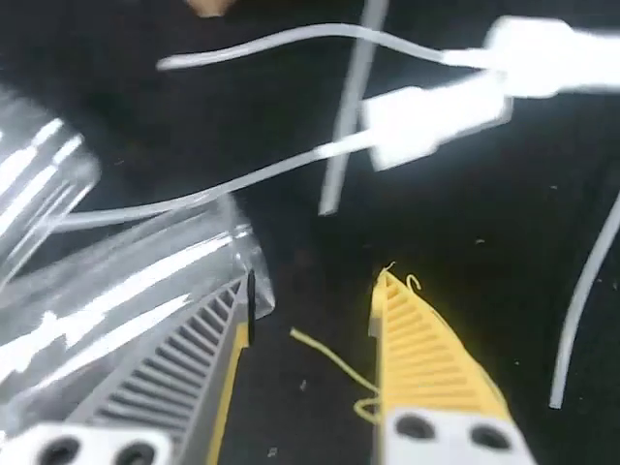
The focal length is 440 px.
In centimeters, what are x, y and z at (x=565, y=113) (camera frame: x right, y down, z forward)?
(9.2, -3.9, 15.2)

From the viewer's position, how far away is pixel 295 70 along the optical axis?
0.525 ft

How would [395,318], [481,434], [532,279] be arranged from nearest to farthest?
[481,434], [395,318], [532,279]

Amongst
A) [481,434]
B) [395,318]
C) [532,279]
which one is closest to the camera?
[481,434]

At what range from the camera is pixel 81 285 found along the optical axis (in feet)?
0.560

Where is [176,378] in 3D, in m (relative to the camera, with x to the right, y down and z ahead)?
(-0.025, 0.032, 0.092)

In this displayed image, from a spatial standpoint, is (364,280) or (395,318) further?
(364,280)

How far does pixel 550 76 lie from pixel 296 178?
0.308 feet

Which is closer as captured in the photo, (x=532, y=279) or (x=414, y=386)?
(x=414, y=386)

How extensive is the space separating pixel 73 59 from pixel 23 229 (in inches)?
2.67

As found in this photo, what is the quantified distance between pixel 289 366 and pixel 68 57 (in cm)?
14.4

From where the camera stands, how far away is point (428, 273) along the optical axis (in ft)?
0.521

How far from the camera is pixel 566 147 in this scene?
0.153 meters

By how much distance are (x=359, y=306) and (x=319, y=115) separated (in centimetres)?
7.1

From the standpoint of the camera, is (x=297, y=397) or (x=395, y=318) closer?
(x=395, y=318)

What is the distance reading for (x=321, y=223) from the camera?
162 millimetres

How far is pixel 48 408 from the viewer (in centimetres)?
17.5

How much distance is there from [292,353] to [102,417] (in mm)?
92

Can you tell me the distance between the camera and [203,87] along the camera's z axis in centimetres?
16.4

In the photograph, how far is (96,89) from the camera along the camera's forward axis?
16.8 cm

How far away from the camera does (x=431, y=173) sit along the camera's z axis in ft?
0.516

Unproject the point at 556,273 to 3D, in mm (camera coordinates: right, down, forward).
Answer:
(91, 16, 155)

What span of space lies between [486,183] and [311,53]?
0.255ft
